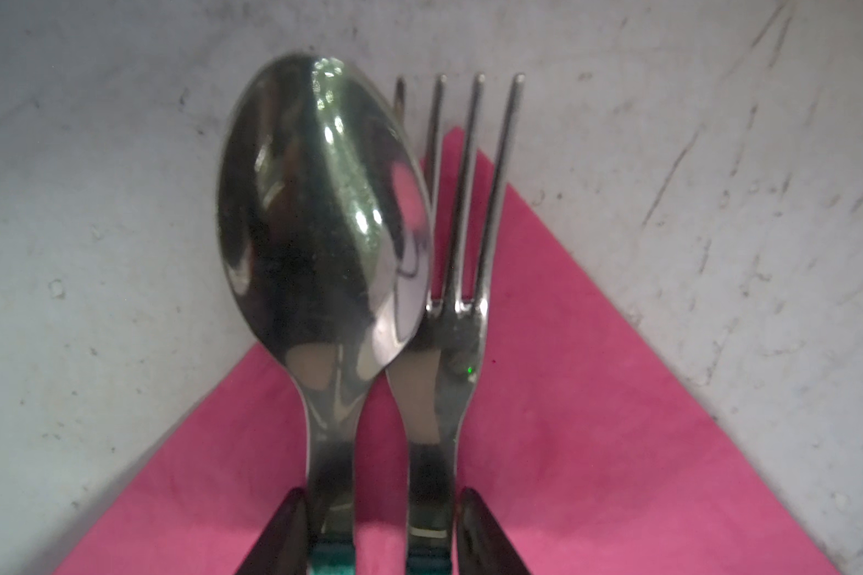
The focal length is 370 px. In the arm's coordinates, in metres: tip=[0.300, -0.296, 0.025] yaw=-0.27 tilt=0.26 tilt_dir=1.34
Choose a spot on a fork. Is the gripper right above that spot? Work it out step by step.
Fork: at (434, 375)
Going straight down, the gripper lands at: (382, 501)
Gap right in the image ~ 0.012 m
Gap up in the image ~ 0.036 m
Image right, in the arm's axes = (cos(yaw), sin(yaw)) = (cos(-0.27), sin(-0.27)) = (0.964, -0.267)
Image up, in the arm's axes = (-sin(yaw), cos(yaw)) = (0.267, 0.964)
Move = gap right * image right + gap up * image up = 0.012 * (0.964, -0.267) + 0.036 * (0.267, 0.964) = (0.021, 0.032) m
Goal = tip + move = (0.300, -0.296) + (0.021, 0.032) = (0.321, -0.264) m
Length of the move = sqrt(0.021**2 + 0.032**2) = 0.038 m
Lined up (within 0.02 m)? 0.038 >= 0.02, so no
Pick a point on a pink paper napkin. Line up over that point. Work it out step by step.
Pink paper napkin: at (657, 542)
Going straight down, the gripper lands at: (382, 501)
Gap right in the image ~ 0.074 m
Gap up in the image ~ -0.012 m
Image right, in the arm's axes = (cos(yaw), sin(yaw)) = (cos(-0.27), sin(-0.27)) = (0.964, -0.267)
Image up, in the arm's axes = (-sin(yaw), cos(yaw)) = (0.267, 0.964)
Move = gap right * image right + gap up * image up = 0.074 * (0.964, -0.267) + (-0.012) * (0.267, 0.964) = (0.068, -0.031) m
Goal = tip + move = (0.300, -0.296) + (0.068, -0.031) = (0.368, -0.327) m
Length of the move = sqrt(0.068**2 + (-0.031)**2) = 0.075 m
Lined up before moving (within 0.02 m)? 0.075 >= 0.02, so no
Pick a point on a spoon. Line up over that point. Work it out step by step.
Spoon: at (327, 253)
Going straight down, the gripper lands at: (382, 501)
Gap right in the image ~ -0.009 m
Gap up in the image ~ 0.064 m
Image right, in the arm's axes = (cos(yaw), sin(yaw)) = (cos(-0.27), sin(-0.27)) = (0.964, -0.267)
Image up, in the arm's axes = (-sin(yaw), cos(yaw)) = (0.267, 0.964)
Move = gap right * image right + gap up * image up = -0.009 * (0.964, -0.267) + 0.064 * (0.267, 0.964) = (0.008, 0.064) m
Goal = tip + move = (0.300, -0.296) + (0.008, 0.064) = (0.308, -0.232) m
Length of the move = sqrt(0.008**2 + 0.064**2) = 0.064 m
Lined up before moving (within 0.02 m)? 0.064 >= 0.02, so no
